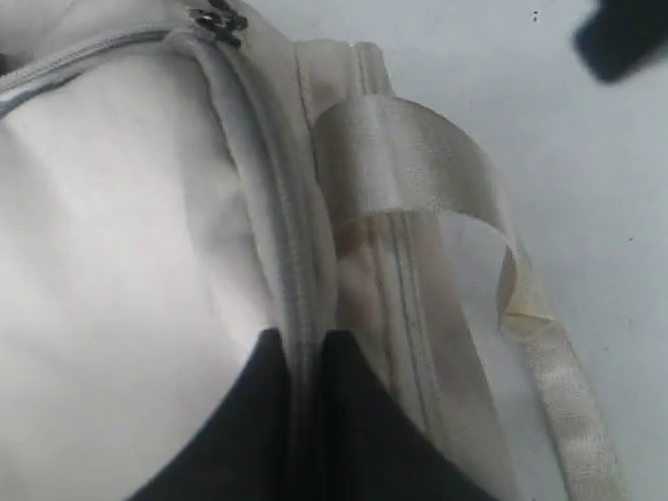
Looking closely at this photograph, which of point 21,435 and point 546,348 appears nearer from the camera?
point 21,435

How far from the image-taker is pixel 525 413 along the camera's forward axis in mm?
252

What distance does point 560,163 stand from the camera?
0.297m

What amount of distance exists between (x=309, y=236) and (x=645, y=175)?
21.7cm

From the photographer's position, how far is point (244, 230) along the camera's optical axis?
129 mm

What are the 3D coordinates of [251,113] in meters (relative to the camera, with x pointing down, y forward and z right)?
(-0.028, 0.127, -0.017)

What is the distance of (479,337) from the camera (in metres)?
0.266

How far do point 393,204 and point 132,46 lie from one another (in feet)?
0.236

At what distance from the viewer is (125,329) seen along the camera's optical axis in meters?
0.160

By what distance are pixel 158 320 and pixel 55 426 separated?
0.045 meters

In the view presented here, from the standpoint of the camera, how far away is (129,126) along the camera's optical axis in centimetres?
14.5

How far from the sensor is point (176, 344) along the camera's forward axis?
15.5 centimetres

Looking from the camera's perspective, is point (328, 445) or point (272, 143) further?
point (272, 143)

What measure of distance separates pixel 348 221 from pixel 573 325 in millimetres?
159

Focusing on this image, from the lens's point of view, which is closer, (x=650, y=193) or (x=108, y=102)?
(x=108, y=102)

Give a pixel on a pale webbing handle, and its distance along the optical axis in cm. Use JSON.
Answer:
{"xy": [405, 159], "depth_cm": 14.6}

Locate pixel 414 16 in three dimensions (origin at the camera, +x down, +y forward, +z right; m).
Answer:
(-0.127, 0.345, 0.044)

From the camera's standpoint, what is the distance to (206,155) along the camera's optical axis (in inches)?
5.34
